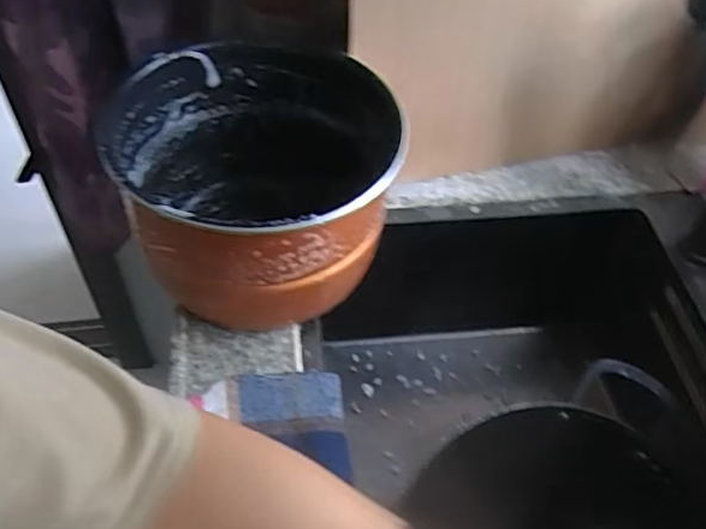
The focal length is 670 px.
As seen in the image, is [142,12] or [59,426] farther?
[142,12]

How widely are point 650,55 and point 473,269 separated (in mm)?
286

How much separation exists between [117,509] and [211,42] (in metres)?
0.444

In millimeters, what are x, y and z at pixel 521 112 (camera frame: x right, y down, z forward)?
(178, -161, 716)

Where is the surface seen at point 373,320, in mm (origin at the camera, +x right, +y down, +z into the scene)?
(25, 67, 804)

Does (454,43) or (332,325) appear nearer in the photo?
(454,43)

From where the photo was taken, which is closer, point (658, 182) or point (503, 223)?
point (503, 223)

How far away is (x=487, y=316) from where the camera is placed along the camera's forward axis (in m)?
0.822

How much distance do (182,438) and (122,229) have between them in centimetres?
72.5

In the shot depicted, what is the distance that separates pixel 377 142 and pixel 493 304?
270mm

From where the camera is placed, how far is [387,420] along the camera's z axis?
76.5cm

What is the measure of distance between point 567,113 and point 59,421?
62.9cm

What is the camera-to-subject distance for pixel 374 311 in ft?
2.605

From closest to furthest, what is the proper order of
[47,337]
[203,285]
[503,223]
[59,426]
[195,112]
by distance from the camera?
[59,426] < [47,337] < [203,285] < [195,112] < [503,223]

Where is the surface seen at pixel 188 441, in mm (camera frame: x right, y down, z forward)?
(-68, 73, 275)

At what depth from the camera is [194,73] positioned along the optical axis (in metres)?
0.604

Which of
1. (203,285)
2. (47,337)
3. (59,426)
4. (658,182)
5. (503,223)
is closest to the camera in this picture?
(59,426)

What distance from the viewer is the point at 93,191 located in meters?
0.910

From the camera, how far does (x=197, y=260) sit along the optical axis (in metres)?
0.507

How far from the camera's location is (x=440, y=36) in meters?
0.641

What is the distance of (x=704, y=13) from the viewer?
1.538ft

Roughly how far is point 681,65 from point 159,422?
2.228 ft

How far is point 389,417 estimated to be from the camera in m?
0.768
